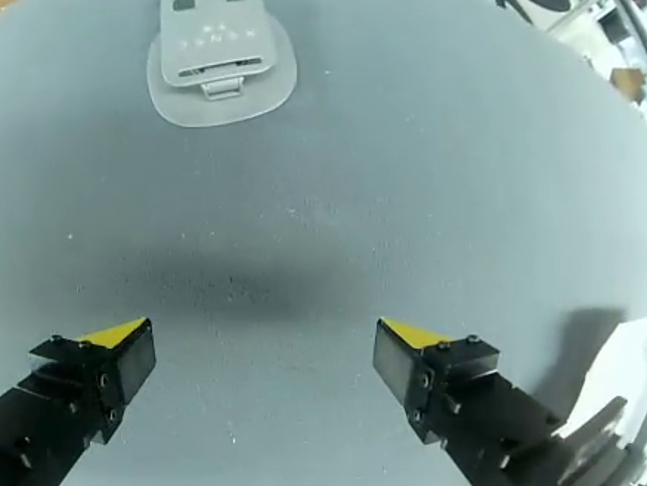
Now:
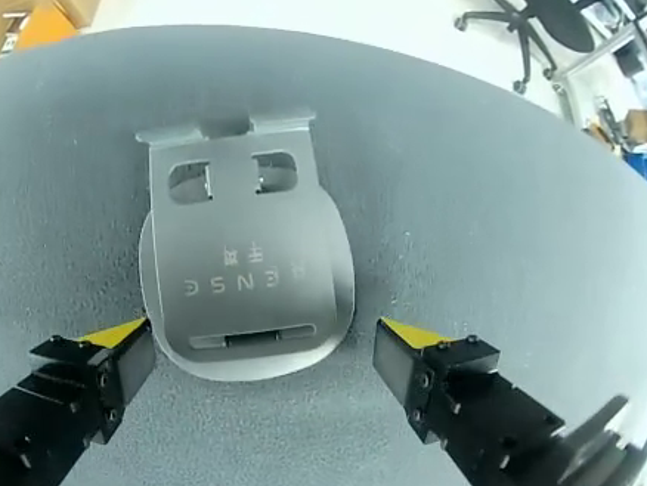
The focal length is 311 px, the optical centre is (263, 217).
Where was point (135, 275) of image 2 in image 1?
[143, 73]
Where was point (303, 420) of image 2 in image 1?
[270, 169]
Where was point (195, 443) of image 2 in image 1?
[176, 203]
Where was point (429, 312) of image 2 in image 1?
[364, 89]
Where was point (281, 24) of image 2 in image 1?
out of view
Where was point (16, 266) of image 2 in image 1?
[49, 97]
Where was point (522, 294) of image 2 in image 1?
[456, 97]
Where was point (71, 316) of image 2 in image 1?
[89, 115]
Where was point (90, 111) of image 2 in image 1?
out of view
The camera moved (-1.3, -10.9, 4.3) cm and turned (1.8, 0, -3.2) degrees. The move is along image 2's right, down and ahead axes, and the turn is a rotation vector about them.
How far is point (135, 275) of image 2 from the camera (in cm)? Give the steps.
Match in image 1: (143, 73)
Lens distortion: too large to triangulate
Depth ≈ 12.2 cm
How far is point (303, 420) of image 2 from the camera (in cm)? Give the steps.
Match in image 1: (270, 169)
Lens distortion: too large to triangulate
Depth ≈ 11.6 cm
